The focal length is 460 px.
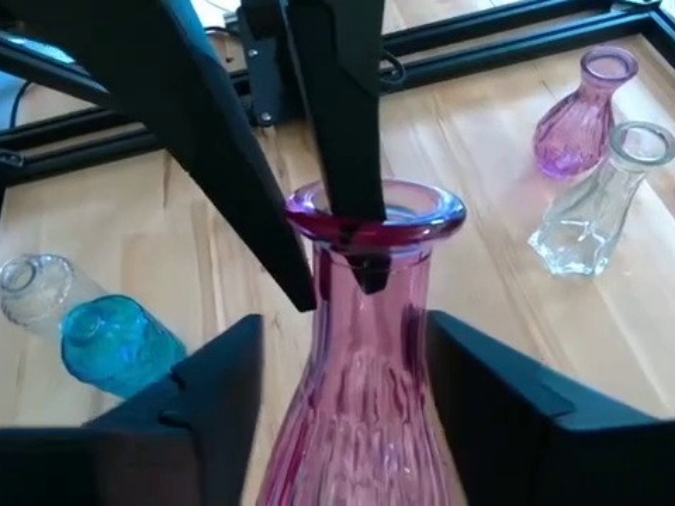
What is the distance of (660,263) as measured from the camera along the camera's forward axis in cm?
38.6

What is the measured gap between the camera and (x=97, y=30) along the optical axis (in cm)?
6.2

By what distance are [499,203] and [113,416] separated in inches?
16.25

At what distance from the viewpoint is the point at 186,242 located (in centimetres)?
43.0

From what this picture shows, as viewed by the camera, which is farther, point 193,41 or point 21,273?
point 21,273

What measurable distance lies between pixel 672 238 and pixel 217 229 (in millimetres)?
395

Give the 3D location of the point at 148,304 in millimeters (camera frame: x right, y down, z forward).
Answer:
(-172, 46, 401)

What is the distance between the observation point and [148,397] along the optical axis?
6.3 cm

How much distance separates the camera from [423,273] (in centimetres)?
8.8

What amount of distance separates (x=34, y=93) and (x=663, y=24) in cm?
72.9

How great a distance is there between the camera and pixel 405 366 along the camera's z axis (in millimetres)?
98

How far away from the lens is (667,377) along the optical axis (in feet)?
1.128

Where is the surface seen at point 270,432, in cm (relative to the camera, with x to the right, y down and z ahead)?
(-5.1, 13.6, 34.3)

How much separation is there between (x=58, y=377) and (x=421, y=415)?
1.247ft

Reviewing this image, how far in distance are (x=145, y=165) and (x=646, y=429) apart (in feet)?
1.672

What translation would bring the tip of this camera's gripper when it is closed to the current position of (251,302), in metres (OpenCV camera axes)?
(-0.078, 0.025, 0.285)

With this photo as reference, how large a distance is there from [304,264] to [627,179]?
290 millimetres

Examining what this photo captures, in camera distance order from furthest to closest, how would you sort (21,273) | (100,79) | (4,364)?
(4,364), (21,273), (100,79)

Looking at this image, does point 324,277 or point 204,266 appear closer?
point 324,277

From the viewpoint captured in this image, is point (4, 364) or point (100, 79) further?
point (4, 364)

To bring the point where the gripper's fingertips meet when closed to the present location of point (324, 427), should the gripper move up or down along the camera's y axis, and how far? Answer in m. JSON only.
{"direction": "down", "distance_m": 0.020}

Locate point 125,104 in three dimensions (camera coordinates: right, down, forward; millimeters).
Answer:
(-34, -24, 70)

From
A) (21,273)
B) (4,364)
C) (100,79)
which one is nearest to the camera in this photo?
(100,79)

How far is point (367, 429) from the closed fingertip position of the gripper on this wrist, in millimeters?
23

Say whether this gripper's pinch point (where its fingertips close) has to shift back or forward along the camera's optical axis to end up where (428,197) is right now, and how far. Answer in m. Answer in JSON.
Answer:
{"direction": "back", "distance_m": 0.019}

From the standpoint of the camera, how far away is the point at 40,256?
1.098ft

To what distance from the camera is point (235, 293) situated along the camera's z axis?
1.314 ft
